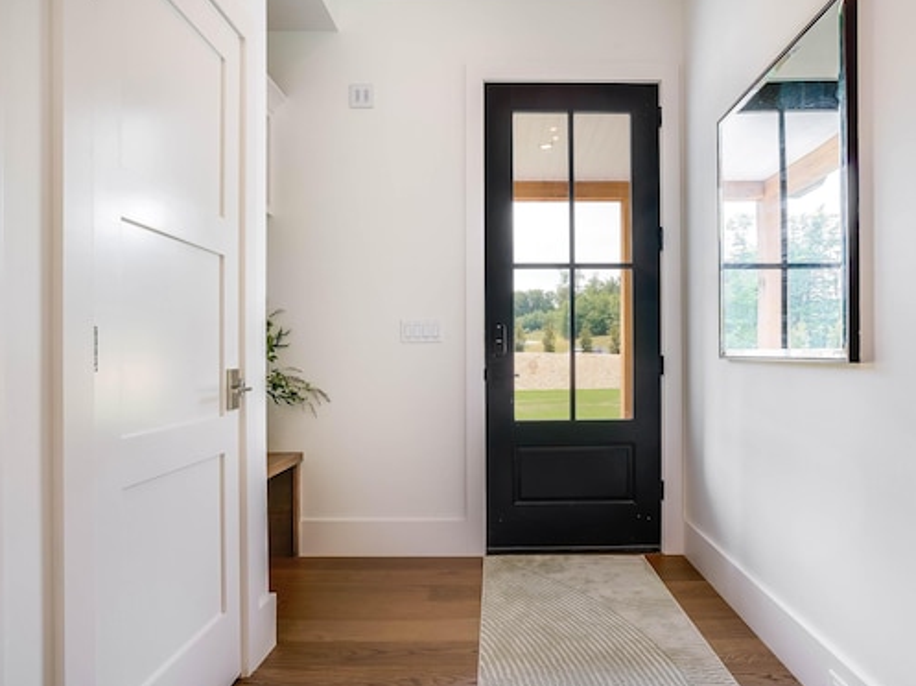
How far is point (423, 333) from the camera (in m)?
2.781
